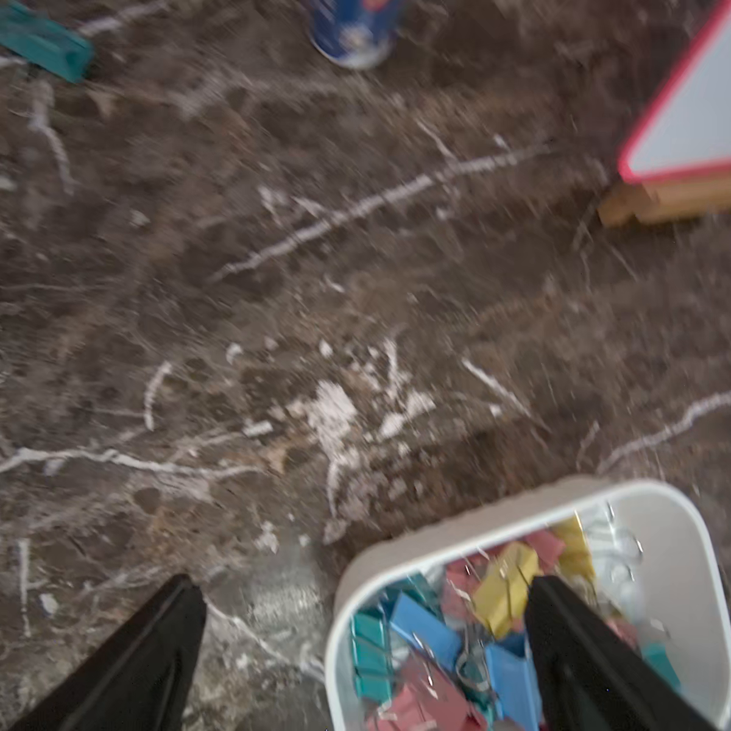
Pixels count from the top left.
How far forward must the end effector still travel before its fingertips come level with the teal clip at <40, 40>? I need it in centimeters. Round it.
The teal clip at <40, 40>: 24 cm.

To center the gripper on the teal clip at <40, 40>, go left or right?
Left, no doubt.

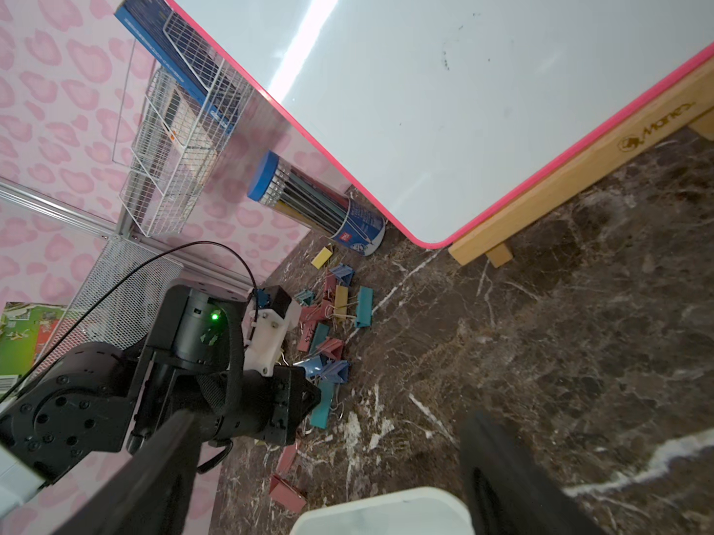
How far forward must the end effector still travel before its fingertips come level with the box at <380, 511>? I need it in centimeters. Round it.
The box at <380, 511>: 8 cm.

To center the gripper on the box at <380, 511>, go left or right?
Right, no doubt.

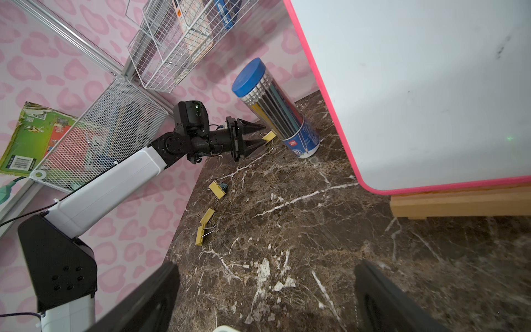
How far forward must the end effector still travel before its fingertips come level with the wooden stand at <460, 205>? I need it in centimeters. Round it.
The wooden stand at <460, 205>: 8 cm.

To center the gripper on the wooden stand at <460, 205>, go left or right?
Right, no doubt.

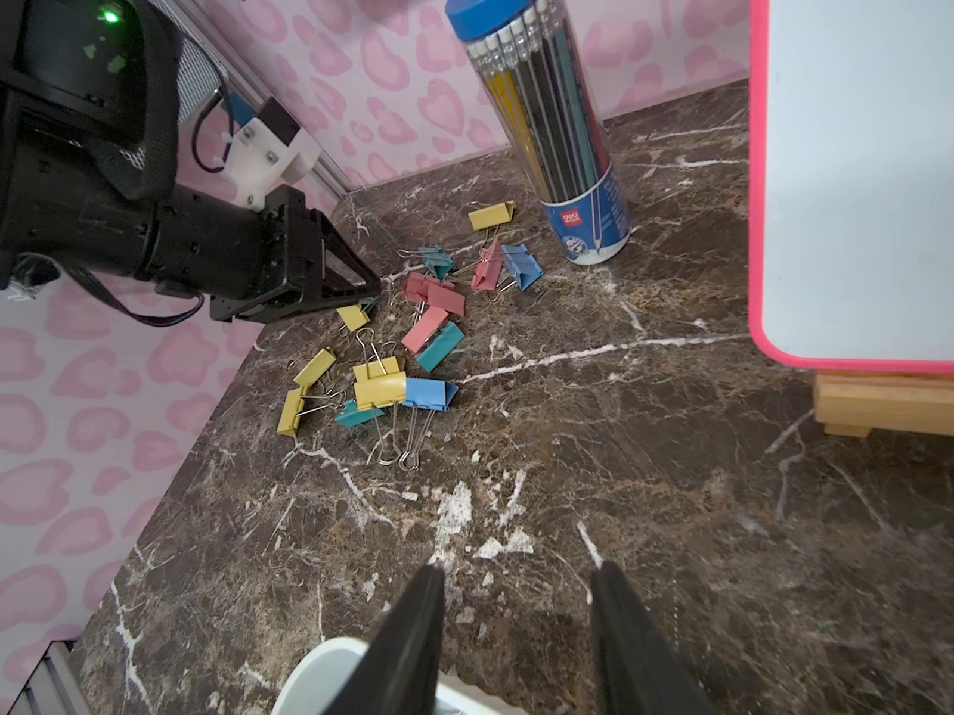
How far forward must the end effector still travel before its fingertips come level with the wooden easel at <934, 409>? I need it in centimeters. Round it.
The wooden easel at <934, 409>: 8 cm.

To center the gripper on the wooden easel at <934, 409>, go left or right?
Right, no doubt.

